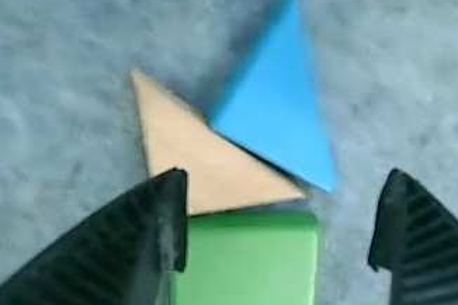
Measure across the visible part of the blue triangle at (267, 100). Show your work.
Physical size ≈ 2.5 cm
Edges: (209, 113), (317, 90)
Size in pixels = sqrt((317 - 209)^2 + (113 - 90)^2) = 110 px
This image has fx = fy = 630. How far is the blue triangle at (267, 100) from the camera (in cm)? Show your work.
Depth = focal length * physical size / size in pixels = 630 * 2.5 / 110 = 14.3 cm
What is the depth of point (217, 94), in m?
0.148
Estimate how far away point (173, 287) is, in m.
0.150
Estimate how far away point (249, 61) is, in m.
0.139
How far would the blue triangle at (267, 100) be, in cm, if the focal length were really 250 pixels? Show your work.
Depth = focal length * physical size / size in pixels = 250 * 2.5 / 110 = 5.7 cm
